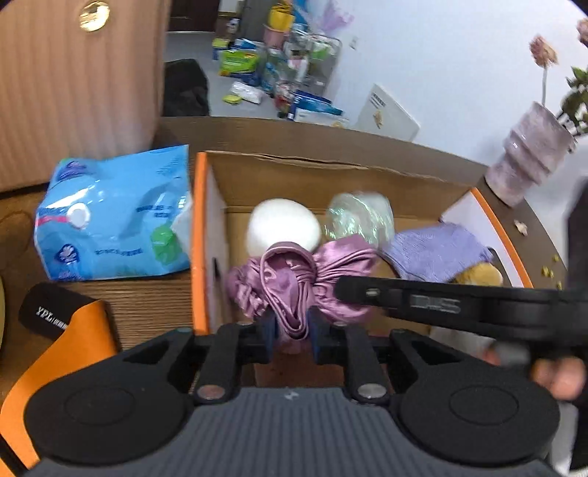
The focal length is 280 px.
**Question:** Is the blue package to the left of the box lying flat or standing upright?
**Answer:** Lying flat

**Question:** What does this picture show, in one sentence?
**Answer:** It shows a black gripper over an open box of assorted items, with a crumpled purple cloth at its jaws.

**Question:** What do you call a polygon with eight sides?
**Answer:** A polygon with eight sides is called an octagon.

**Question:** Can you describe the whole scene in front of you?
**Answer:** Your black gripper is reaching over an open box on a brown wooden surface, with a crumpled purple cloth at its jaws. The box also holds a white rounded object, a clear plastic item and another purple cloth. A blue package lies to the left, a vase of flowers stands at the upper right, and more colorful items are blurred in the background.

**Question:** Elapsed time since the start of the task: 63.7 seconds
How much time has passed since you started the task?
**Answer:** 63.7 seconds have passed since I started the task.

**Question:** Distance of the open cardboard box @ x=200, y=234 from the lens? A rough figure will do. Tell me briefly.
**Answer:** Seen from the camera, the open cardboard box @ x=200, y=234 lies at a depth of 6 inches.

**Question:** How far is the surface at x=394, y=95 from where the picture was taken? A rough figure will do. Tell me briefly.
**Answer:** The distance from the camera to the surface at x=394, y=95 is 43 inches.

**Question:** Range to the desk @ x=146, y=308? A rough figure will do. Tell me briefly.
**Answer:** The desk @ x=146, y=308 is at a depth of 7 inches.

